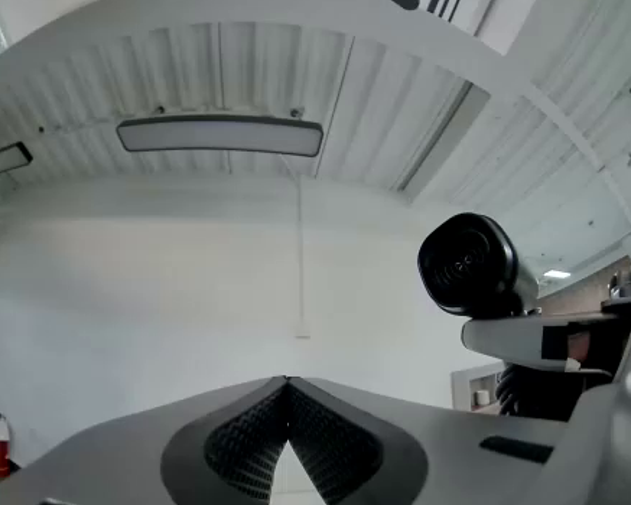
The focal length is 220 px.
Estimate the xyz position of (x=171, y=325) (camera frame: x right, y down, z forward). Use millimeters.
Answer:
(-808, 409, 1024)

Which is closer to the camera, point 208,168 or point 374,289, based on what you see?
point 374,289

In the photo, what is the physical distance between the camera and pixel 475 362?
51.51 inches

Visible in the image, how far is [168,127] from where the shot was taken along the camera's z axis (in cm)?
92.2

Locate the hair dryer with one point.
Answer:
(471,266)

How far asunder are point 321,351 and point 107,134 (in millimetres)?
2165

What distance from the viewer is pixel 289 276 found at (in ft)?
4.35

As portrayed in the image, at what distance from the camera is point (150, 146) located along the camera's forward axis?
3.245ft

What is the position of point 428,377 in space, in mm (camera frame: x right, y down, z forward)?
(732, 772, 1198)

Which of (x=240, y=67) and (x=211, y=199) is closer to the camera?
(x=240, y=67)

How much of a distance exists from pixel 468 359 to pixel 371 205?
1376 mm

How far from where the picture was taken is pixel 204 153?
4.807 feet

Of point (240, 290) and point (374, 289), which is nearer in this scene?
point (240, 290)

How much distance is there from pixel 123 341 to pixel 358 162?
2052 mm

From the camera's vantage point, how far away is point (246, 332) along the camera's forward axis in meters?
1.11

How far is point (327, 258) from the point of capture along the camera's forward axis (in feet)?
4.72

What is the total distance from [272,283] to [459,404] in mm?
1480

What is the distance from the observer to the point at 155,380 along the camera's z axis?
2.830 ft
